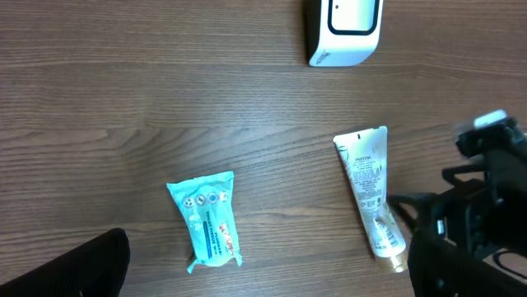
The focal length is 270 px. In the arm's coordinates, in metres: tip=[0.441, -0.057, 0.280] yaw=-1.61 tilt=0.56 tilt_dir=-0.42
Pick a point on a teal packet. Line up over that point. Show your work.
Teal packet: at (202, 194)
Going straight down, the gripper lands at: (218, 186)
Gap right in the image ≈ -0.021 m
Gap up in the image ≈ -0.011 m
Image right, in the arm's axes = (cos(yaw), sin(yaw)) = (cos(-1.61), sin(-1.61)) = (-0.039, -0.999)
Image up, in the arm's axes = (-sin(yaw), cos(yaw)) = (0.999, -0.039)
Move = gap right × image right + gap up × image up = -0.021 × (-0.039, -0.999) + (-0.011) × (0.999, -0.039) = (-0.010, 0.021) m
Goal = tip + move = (0.441, -0.057) + (-0.010, 0.021) = (0.431, -0.036) m
Length of the move = √((-0.010)² + 0.021²) = 0.023 m
Lined up before the move (within 0.02 m)? 0.023 ≥ 0.02, so no
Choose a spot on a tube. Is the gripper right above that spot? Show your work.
Tube: at (361, 145)
Going straight down, the gripper lands at: (218, 186)
Gap right in the image ≈ 0.218 m
Gap up in the image ≈ 0.060 m
Image right, in the arm's axes = (cos(yaw), sin(yaw)) = (cos(-1.61), sin(-1.61)) = (-0.039, -0.999)
Image up, in the arm's axes = (-sin(yaw), cos(yaw)) = (0.999, -0.039)
Move = gap right × image right + gap up × image up = 0.218 × (-0.039, -0.999) + 0.060 × (0.999, -0.039) = (0.051, -0.220) m
Goal = tip + move = (0.441, -0.057) + (0.051, -0.220) = (0.492, -0.277) m
Length of the move = √(0.051² + (-0.220)²) = 0.226 m
Lined up (within 0.02 m)? 0.226 ≥ 0.02, so no
